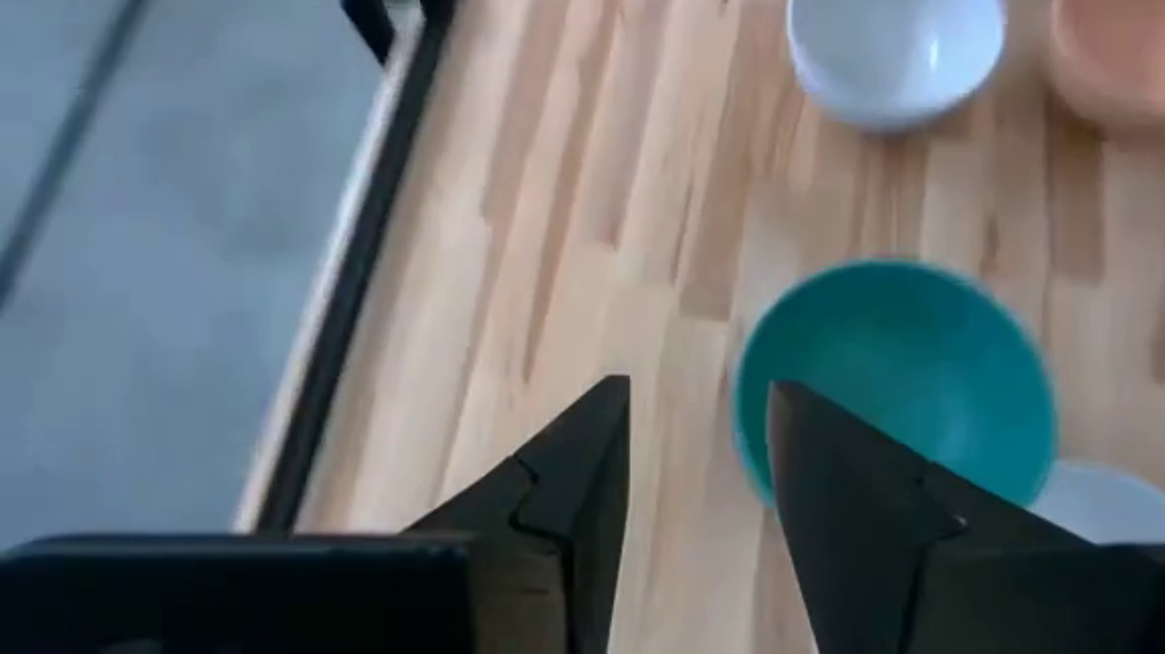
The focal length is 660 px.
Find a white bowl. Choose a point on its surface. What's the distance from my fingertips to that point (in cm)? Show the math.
Where the fingertips would meet: pixel (710, 410), depth: about 11.0 cm
White bowl: pixel (895, 19), depth: about 51.0 cm
Ahead = object depth - fingertip depth = 51.0 - 11.0 = 40.0 cm
Right of the fingertips: about 18.2 cm
Down from the fingertips: about -23.6 cm
Total distance = sqrt(ahead^2 + right^2 + down^2) = sqrt(40.0^2 + 18.2^2 + (-23.6)^2) = 49.9 cm
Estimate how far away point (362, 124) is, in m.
1.517
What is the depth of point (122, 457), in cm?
135.3
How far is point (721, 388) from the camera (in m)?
0.471
